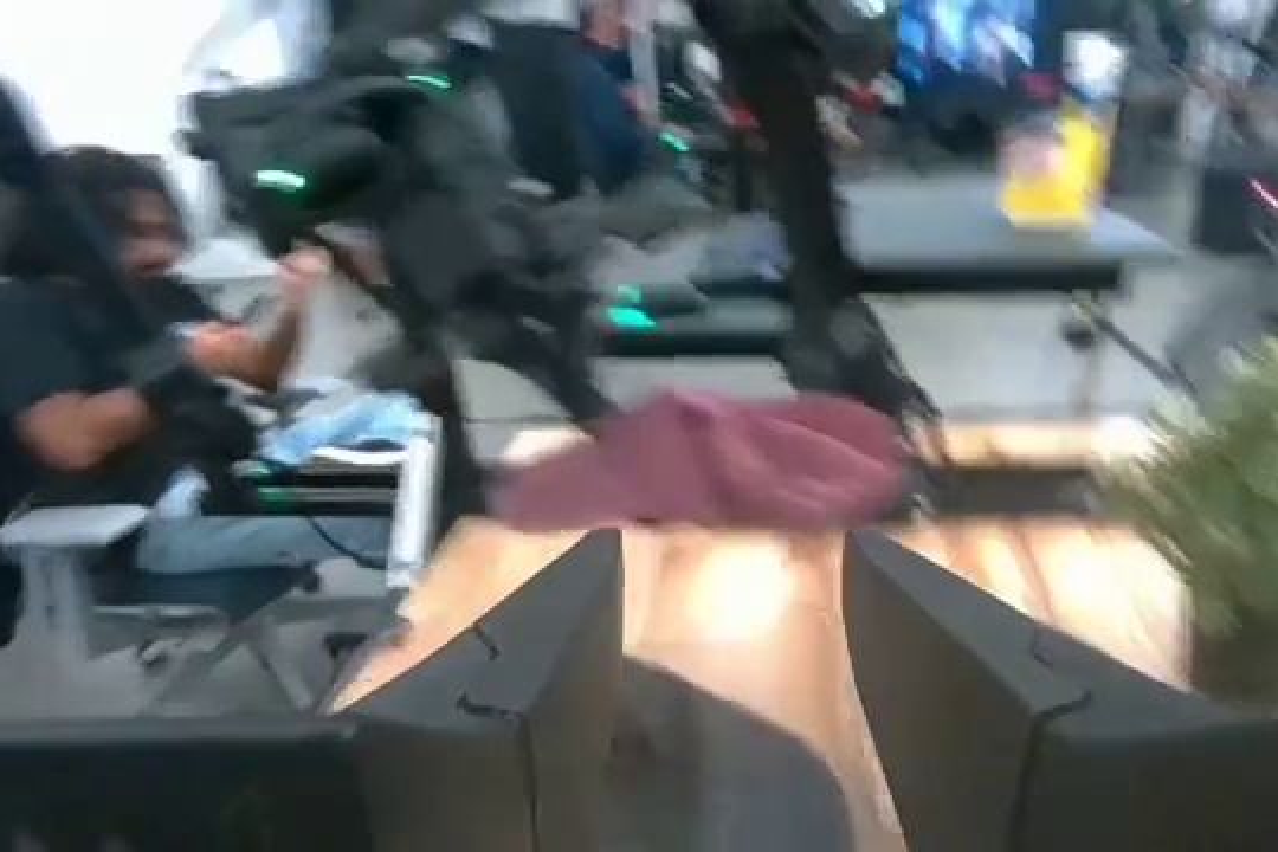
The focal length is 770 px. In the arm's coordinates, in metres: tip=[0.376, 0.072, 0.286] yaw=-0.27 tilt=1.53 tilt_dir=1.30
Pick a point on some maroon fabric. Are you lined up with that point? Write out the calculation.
Maroon fabric: at (682, 481)
Spot straight below the gripper: below the image
Gap right in the image ≈ -0.012 m
Gap up in the image ≈ 0.258 m
Image right, in the arm's axes = (cos(yaw), sin(yaw)) = (cos(-0.27), sin(-0.27)) = (0.964, -0.267)
Image up, in the arm's axes = (-sin(yaw), cos(yaw)) = (0.267, 0.964)
Move = gap right × image right + gap up × image up = -0.012 × (0.964, -0.267) + 0.258 × (0.267, 0.964) = (0.057, 0.252) m
Goal = tip + move = (0.376, 0.072) + (0.057, 0.252) = (0.433, 0.324) m
Distance to move = √(0.057² + 0.252²) = 0.258 m
Lined up (within 0.02 m)? 0.258 ≥ 0.02, so no
